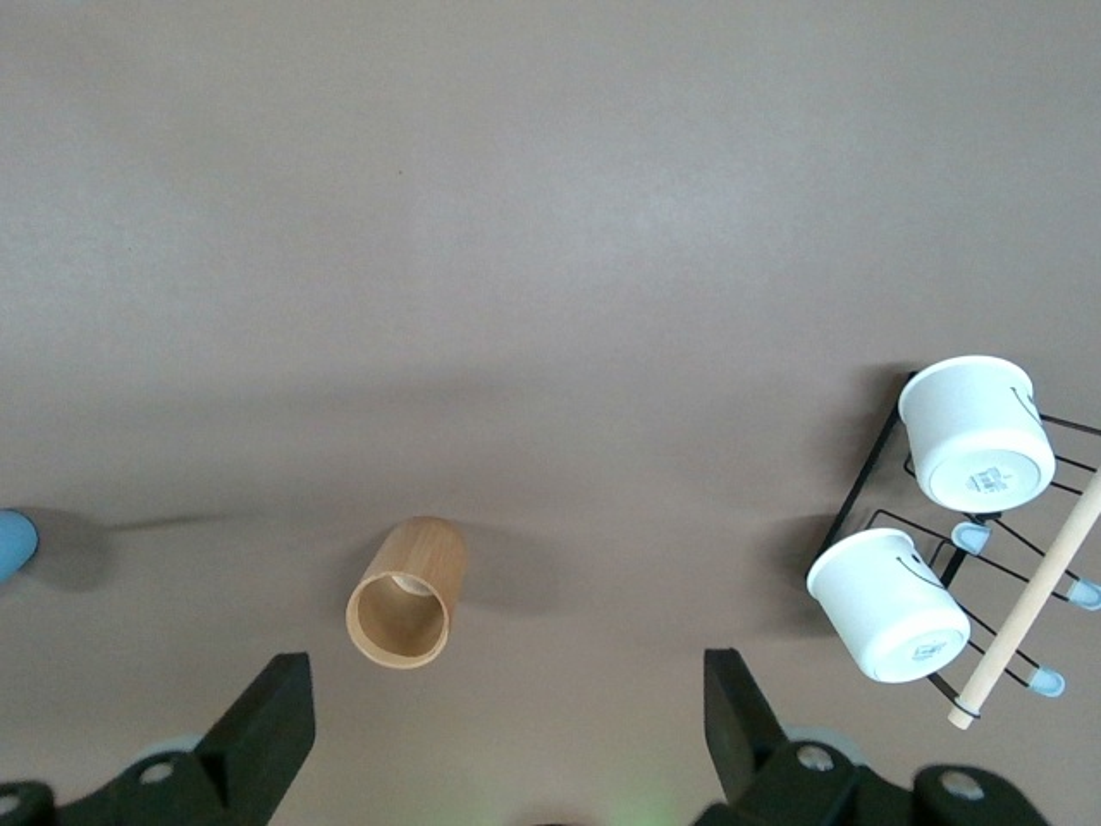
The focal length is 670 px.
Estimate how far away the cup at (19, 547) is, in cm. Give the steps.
Real span ≈ 5.3 cm
Edge pixels: (19, 511), (19, 570)
Span in the image = 570 - 511 = 59 px
Depth = focal length * real span / span in the image = 670 * 5.3 / 59 = 60.2 cm
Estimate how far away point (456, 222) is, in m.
0.570
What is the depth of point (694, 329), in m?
0.592
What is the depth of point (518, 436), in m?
0.611
